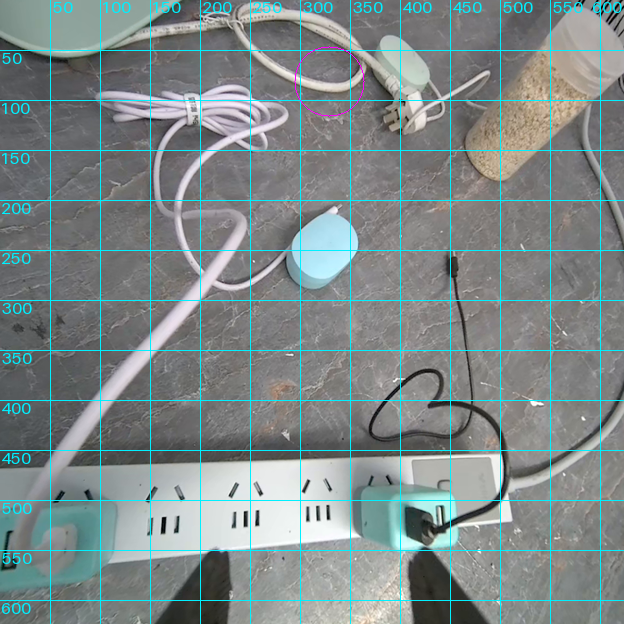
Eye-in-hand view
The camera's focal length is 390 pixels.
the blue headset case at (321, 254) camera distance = 11 inches
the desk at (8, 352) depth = 9 inches
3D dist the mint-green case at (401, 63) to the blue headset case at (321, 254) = 9 inches
